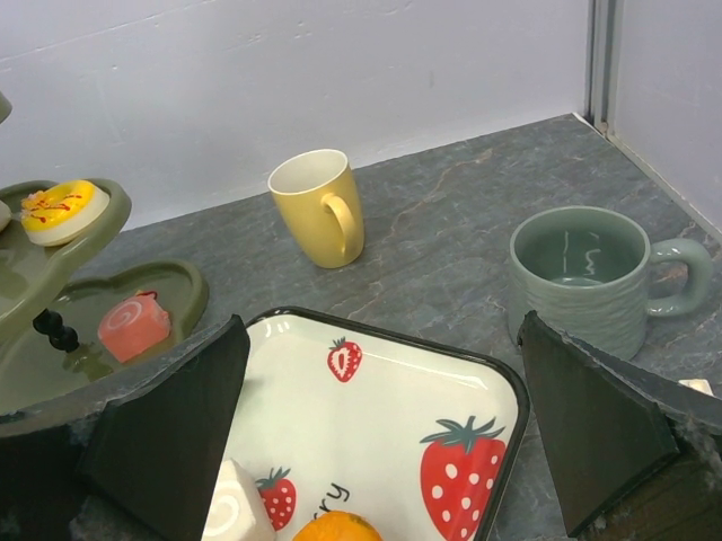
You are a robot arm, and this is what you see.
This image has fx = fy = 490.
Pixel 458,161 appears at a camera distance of 0.610 meters.
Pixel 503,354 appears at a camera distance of 0.375 meters.
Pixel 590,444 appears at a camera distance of 0.097 meters.
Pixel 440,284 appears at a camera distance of 0.452 meters.
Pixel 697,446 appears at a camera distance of 0.063 meters.
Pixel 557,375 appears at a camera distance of 0.116 meters.
